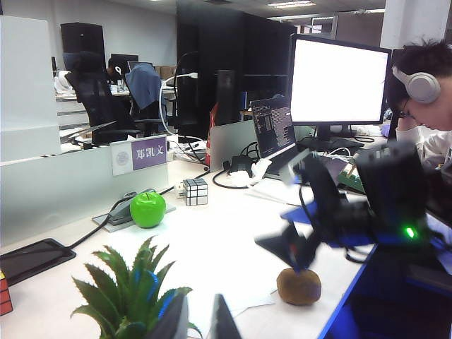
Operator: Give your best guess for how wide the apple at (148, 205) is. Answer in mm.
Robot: Roughly 77 mm
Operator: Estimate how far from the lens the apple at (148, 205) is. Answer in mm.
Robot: Roughly 711 mm
